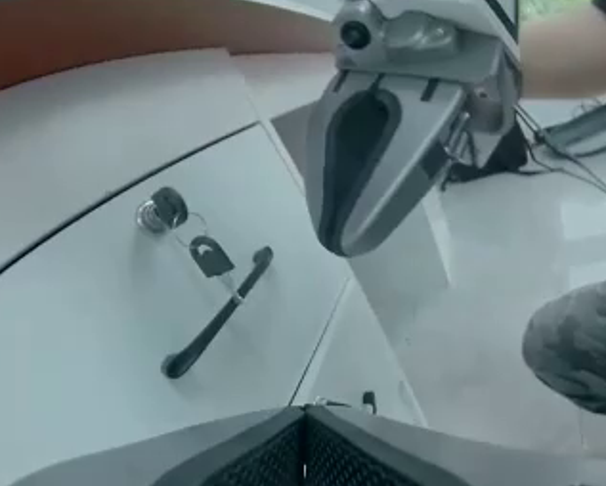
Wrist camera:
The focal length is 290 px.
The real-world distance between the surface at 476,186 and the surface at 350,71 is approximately 151.2 cm.
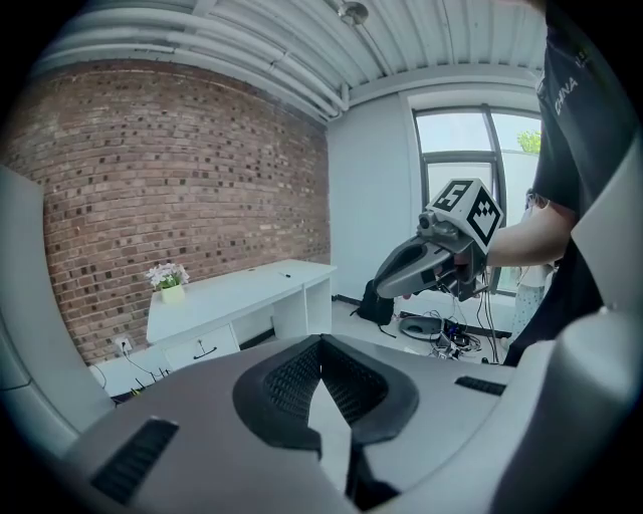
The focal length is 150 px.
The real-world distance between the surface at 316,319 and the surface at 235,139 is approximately 180.8 cm.
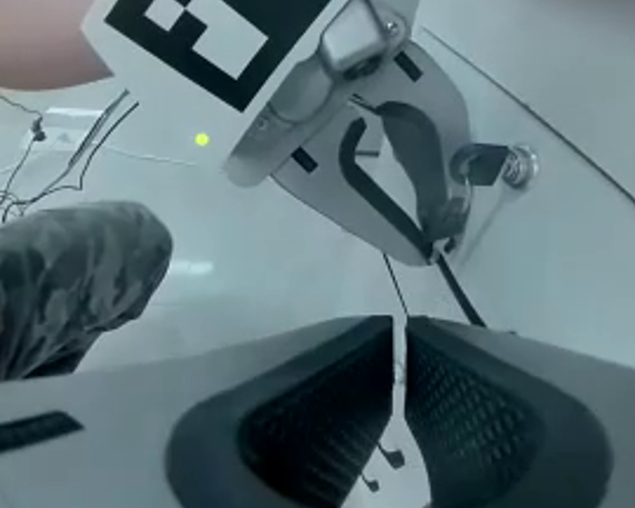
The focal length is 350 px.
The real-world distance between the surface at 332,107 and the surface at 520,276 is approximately 11.7 cm.
